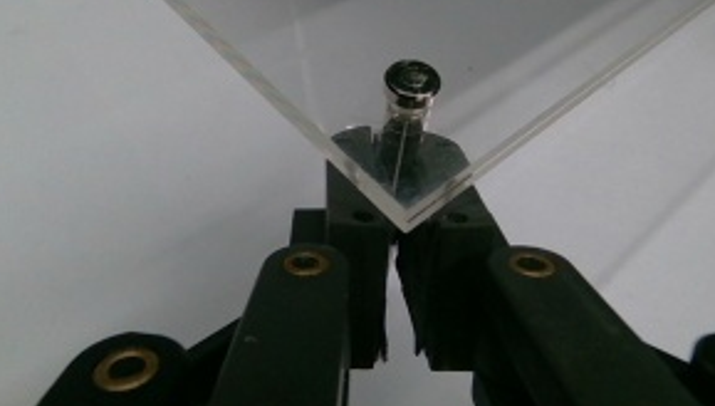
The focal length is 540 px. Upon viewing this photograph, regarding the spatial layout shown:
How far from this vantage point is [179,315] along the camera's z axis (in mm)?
124

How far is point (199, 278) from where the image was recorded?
0.423ft

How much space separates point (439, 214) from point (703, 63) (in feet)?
0.603

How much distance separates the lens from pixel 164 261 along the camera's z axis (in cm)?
12.9

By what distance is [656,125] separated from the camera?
18.7 cm

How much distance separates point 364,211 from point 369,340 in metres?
0.021

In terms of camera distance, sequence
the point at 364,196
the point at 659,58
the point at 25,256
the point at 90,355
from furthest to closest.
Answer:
the point at 659,58
the point at 25,256
the point at 364,196
the point at 90,355

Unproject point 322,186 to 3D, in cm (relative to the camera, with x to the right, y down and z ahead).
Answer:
(-1.0, -0.5, 14.7)

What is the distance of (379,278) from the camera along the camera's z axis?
0.085 meters

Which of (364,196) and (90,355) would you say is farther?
(364,196)

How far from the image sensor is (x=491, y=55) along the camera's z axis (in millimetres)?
183

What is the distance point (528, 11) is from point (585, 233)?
0.089 m

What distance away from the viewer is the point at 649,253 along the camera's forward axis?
16.1 centimetres

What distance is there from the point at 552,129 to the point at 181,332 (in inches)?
5.04

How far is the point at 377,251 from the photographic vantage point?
85 mm

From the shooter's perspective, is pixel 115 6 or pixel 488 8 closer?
pixel 115 6

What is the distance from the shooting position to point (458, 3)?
188mm

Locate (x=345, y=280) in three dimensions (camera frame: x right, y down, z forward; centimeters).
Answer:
(-0.2, 1.0, 7.2)

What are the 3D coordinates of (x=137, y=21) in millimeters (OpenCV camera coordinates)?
(-66, -55, 159)

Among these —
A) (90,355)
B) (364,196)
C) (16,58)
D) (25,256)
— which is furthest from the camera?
(16,58)

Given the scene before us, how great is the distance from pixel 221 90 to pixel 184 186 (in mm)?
33

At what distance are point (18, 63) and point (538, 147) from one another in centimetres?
15.4

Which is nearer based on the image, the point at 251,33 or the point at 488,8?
the point at 251,33
